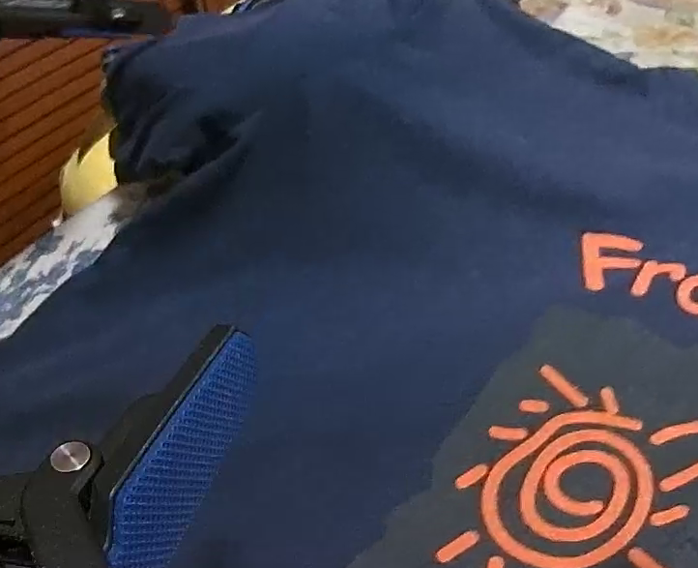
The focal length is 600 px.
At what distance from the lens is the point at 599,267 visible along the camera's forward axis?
21.8cm

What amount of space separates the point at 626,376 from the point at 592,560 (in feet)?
0.222

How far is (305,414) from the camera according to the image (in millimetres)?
205

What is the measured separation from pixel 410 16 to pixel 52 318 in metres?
0.253

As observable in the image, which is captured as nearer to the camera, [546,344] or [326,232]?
[546,344]

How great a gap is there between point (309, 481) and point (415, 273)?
0.096 m

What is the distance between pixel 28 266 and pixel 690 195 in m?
0.349

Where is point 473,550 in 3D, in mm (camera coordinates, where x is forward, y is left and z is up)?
(158, -31, -77)

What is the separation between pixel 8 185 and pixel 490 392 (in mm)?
767

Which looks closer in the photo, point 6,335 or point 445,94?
point 6,335

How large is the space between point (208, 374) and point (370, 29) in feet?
0.846

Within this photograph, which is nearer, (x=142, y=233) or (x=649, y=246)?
(x=649, y=246)

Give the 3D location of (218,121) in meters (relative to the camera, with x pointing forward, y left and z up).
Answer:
(0.269, 0.063, 0.072)

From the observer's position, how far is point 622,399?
179mm

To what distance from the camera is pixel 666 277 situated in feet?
0.677

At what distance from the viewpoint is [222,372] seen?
10.8cm

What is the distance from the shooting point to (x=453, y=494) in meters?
0.172

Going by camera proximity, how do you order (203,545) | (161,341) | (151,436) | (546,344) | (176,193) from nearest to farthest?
(151,436)
(203,545)
(546,344)
(161,341)
(176,193)

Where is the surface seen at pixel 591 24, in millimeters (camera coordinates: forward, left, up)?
(1059, -484, 525)

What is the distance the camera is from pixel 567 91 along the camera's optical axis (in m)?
0.314

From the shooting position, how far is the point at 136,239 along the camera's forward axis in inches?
11.13

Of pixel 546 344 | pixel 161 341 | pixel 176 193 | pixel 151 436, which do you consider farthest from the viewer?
pixel 176 193

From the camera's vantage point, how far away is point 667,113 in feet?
0.943
